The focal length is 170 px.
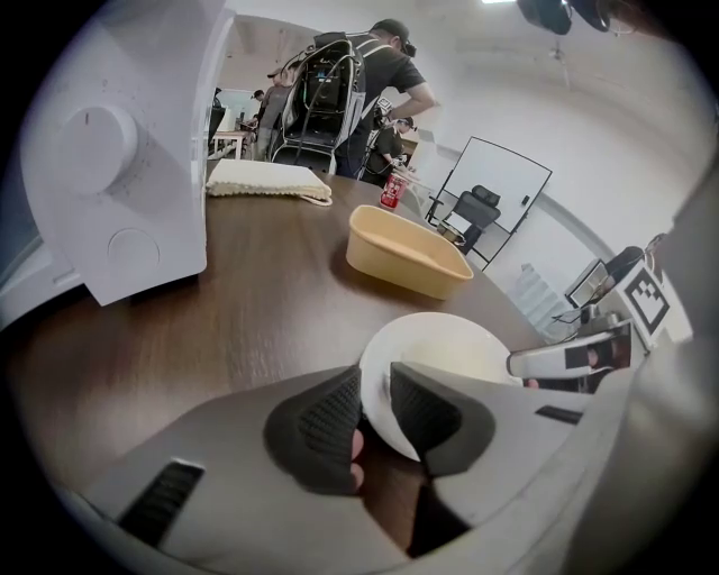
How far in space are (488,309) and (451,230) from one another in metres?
1.56

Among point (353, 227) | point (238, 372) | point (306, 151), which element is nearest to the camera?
point (238, 372)

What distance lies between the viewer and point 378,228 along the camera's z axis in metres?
0.25

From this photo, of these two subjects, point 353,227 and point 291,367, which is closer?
point 291,367

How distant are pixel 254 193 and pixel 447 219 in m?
1.97

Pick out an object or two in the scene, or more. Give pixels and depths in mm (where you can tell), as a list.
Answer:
- black backpack-like rig (327, 94)
- upright red can (391, 191): 405 mm
- folded cream cloth (265, 181): 247 mm

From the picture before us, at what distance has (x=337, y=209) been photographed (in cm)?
30.0

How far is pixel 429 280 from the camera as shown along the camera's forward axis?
0.618 feet

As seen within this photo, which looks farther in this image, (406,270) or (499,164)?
(499,164)

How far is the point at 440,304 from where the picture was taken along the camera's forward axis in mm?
208

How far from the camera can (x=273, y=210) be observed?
0.22 meters

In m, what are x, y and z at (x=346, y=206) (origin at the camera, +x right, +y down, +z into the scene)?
(-0.042, -0.164, 0.329)

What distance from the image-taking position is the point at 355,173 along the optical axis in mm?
742

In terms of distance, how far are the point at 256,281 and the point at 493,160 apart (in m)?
2.63

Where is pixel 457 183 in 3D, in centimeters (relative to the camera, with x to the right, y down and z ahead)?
(123.7, -139.4, 195.4)

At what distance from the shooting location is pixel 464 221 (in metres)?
1.63

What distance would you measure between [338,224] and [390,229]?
82mm

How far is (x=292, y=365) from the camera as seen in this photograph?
0.10 metres
